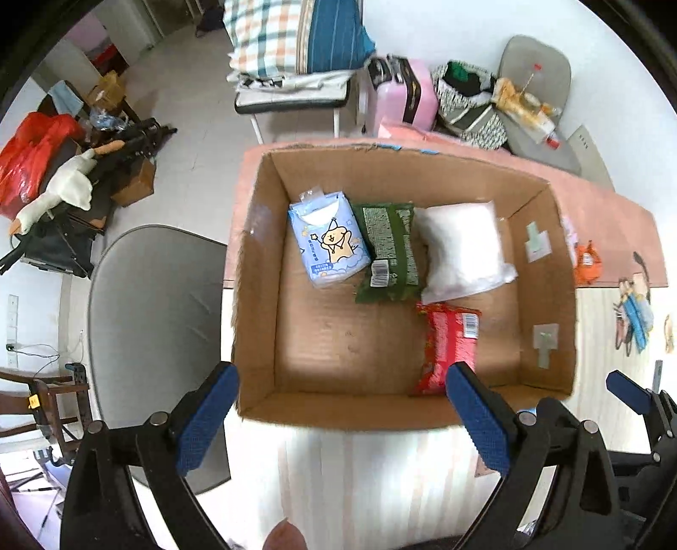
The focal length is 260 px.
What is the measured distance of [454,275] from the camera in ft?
0.886

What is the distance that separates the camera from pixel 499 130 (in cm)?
76.7

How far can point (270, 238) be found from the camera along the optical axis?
0.917ft

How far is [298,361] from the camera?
296 millimetres

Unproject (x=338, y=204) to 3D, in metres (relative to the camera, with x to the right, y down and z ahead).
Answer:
(-0.001, -0.084, 0.301)

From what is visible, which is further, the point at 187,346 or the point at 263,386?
the point at 187,346

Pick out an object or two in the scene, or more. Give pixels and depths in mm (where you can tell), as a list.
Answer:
- white pillow pack (463, 247): 268 mm
- cartoon plush toy (633, 313)
- red packet (448, 345): 260 mm
- green packet (388, 254): 277 mm
- grey chair (152, 330): 258 mm
- orange packet (586, 264)

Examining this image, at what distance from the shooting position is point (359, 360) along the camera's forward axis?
0.296 m

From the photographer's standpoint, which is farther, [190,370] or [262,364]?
[190,370]

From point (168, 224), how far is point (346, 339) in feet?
4.284

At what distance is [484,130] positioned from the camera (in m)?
0.774

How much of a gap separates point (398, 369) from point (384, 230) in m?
0.165

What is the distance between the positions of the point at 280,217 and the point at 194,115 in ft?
5.753

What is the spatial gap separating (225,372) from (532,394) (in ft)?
1.008

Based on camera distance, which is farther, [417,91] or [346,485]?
[417,91]

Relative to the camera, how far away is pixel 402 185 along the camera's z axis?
29.4 cm

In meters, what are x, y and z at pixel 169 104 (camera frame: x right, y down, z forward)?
(-1.358, -1.385, 1.421)

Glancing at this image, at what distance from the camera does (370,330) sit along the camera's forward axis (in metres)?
0.305
